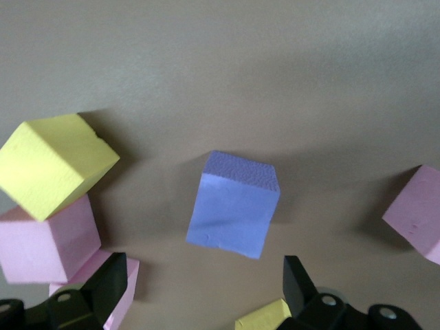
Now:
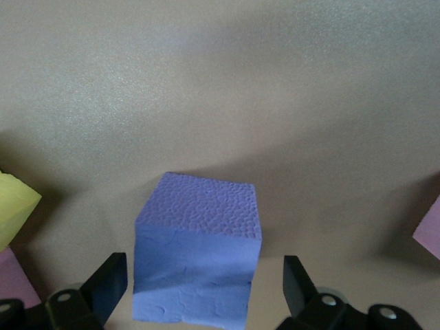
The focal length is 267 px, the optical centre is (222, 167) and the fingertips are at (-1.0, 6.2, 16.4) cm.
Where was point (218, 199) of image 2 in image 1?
[250, 169]
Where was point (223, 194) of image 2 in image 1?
[253, 168]
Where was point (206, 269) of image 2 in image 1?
[241, 210]
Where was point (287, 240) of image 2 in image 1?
[292, 210]
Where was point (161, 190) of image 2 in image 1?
[213, 159]
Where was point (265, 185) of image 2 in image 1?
[281, 168]
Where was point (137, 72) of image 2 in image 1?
[205, 79]
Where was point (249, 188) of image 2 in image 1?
[270, 167]
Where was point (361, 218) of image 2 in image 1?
[346, 199]
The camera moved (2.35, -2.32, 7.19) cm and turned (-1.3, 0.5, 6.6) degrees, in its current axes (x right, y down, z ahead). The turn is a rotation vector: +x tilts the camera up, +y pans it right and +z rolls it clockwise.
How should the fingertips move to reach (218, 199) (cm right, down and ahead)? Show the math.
In image 1: (250, 169)
Lens distortion: small
Corrected for the turn = (250, 169) rotated by (1.3, -0.5, -6.6) degrees = (247, 160)
Disparity in y = 160 − 199 = -39 px
Pixels from centre = 160 − 167 = -7 px
Depth = (focal length × move down − pixels from centre × move ahead) ÷ disparity = (267 × (-2.32) − (-7) × 7.19) ÷ (-39) = (-619.44 − (-50.33)) ÷ (-39) = -569.11 ÷ (-39) = 14.6 cm
Right of the camera = (x − centre x) × depth ÷ focal length = (218 − 222) × 14.6 ÷ 267 = -0.2 cm
Down from the camera = (y − centre y) × depth ÷ focal length = (199 − 167) × 14.6 ÷ 267 = 1.7 cm
From the fingertips = (right, down, depth) − fingertips = (-0.2, 1.7, 14.6) − (-1.0, 6.2, 16.4) = (0.8, -4.5, -1.8) cm
Would the fingertips close on that exact spot? no
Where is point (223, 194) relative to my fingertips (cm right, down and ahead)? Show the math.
In image 1: (253, 168)
Lens distortion: small
Corrected for the turn = (253, 168) rotated by (1.3, -0.5, -6.6) degrees = (250, 159)
Disparity in y = 159 − 194 = -35 px
Pixels from centre = 159 − 167 = -8 px
Depth = (focal length × move down − pixels from centre × move ahead) ÷ disparity = (267 × (-2.32) − (-8) × 7.19) ÷ (-35) = (-619.44 − (-57.52)) ÷ (-35) = -561.92 ÷ (-35) = 16.1 cm
Right of the camera = (x − centre x) × depth ÷ focal length = (223 − 222) × 16.1 ÷ 267 = 0.1 cm
Down from the camera = (y − centre y) × depth ÷ focal length = (194 − 167) × 16.1 ÷ 267 = 1.6 cm
From the fingertips = (right, down, depth) − fingertips = (0.1, 1.6, 16.1) − (-1.0, 6.2, 16.4) = (1.1, -4.6, -0.3) cm
Would the fingertips close on that exact spot? no
